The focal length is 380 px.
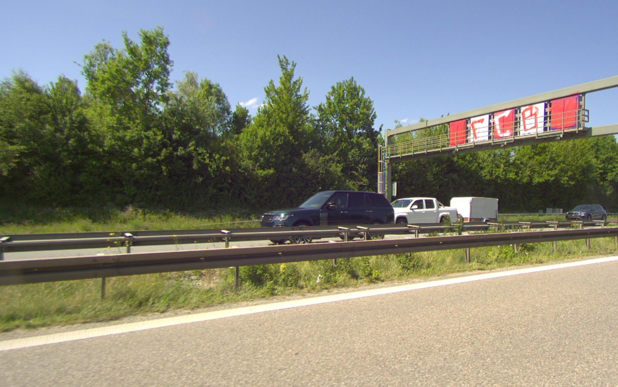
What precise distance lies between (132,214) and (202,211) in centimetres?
472

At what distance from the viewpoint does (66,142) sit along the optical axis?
86.6 ft

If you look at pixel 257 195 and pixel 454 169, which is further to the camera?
pixel 454 169

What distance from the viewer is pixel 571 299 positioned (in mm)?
5595

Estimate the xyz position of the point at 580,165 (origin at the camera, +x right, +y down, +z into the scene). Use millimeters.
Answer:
(40028, -3990, 54347)

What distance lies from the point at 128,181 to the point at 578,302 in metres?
27.8

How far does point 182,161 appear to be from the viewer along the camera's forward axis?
94.7ft

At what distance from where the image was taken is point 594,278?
23.3 ft

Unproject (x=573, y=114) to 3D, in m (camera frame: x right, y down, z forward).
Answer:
(15.04, -4.31, 21.09)

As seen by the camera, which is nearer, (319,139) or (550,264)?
(550,264)

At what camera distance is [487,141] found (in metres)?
26.3

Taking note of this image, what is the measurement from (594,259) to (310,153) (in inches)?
1040

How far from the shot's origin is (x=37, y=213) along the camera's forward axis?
23.9 meters

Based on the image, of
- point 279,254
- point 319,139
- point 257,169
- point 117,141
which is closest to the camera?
point 279,254

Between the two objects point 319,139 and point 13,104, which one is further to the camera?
point 319,139

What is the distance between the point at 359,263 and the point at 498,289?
2541mm

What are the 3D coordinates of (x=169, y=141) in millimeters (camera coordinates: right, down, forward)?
(-10274, -3652, 28280)

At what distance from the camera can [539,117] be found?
73.6 ft

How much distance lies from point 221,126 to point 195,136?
38.0ft

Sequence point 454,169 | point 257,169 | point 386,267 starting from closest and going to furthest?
point 386,267
point 257,169
point 454,169

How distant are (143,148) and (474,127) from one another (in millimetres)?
23923

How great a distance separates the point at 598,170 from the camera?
6162cm

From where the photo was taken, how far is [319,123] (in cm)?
3870
